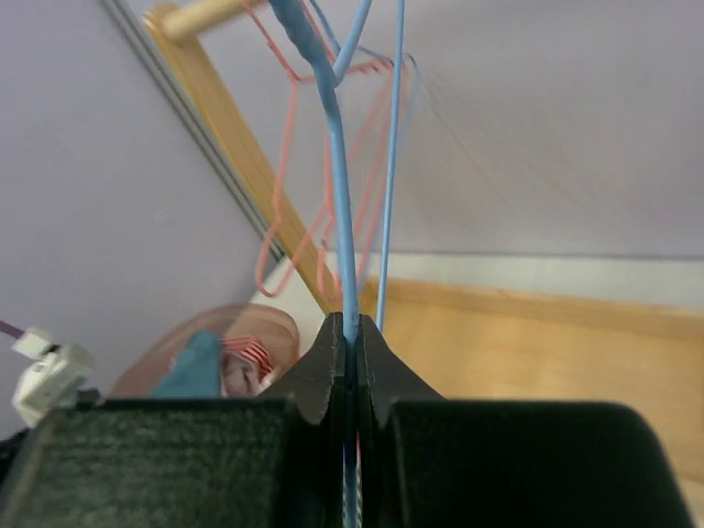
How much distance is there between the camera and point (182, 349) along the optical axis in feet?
2.801

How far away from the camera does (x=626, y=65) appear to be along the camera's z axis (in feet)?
1.651

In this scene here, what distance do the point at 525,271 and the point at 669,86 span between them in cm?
35.0

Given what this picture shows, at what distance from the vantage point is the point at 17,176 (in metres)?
0.684

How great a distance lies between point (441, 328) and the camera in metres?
0.734

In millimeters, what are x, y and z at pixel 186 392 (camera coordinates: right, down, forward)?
(-271, 196, 682)

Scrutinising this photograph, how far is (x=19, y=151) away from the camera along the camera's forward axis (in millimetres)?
684

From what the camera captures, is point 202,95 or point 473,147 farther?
point 473,147

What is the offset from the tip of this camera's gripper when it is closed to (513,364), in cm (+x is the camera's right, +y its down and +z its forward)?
(23.2, 12.2, 48.1)

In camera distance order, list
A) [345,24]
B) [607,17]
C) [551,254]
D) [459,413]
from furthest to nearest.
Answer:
1. [551,254]
2. [345,24]
3. [607,17]
4. [459,413]

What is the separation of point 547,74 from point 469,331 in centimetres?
39.2

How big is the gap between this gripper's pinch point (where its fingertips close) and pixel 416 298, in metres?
0.659

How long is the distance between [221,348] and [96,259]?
29.2 centimetres

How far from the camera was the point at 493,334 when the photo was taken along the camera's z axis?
2.240ft

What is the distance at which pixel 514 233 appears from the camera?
0.766 metres

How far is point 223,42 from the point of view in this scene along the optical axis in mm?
748

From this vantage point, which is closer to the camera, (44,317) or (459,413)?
(459,413)

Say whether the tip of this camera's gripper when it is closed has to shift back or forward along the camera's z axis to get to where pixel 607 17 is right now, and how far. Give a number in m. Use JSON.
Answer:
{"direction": "forward", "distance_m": 0.330}

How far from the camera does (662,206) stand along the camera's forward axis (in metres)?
0.607

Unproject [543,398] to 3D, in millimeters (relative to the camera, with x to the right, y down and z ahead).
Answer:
(252, 175, 575)

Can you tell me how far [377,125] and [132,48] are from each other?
0.509m

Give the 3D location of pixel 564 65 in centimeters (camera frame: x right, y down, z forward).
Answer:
(26.1, -25.4, 53.4)

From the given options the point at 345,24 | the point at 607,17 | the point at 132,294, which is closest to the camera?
the point at 607,17

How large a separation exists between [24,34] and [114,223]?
32.5cm

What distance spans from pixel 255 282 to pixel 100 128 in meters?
0.484

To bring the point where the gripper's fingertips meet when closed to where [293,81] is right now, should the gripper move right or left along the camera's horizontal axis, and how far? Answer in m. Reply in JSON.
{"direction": "left", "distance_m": 0.106}

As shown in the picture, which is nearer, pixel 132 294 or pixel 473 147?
pixel 473 147
